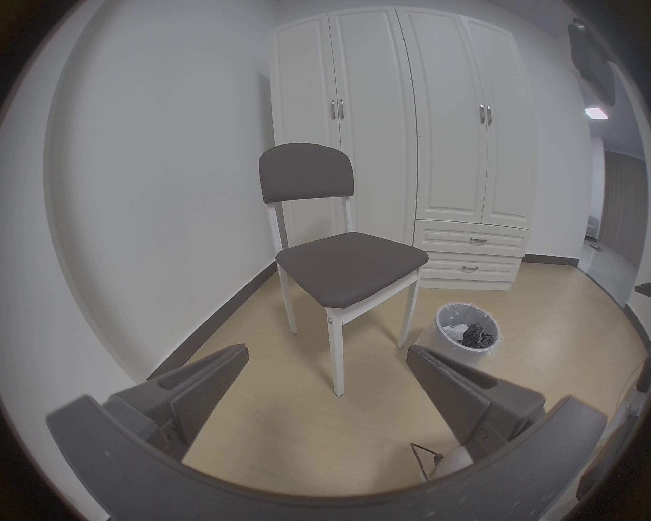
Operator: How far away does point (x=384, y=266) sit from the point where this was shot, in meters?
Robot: 0.434 m
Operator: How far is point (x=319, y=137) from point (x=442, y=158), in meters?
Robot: 0.662 m
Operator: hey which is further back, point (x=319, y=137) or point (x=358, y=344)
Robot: point (x=319, y=137)
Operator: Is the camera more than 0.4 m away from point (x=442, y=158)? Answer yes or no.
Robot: yes
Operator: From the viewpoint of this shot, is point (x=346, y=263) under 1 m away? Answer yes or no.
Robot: yes
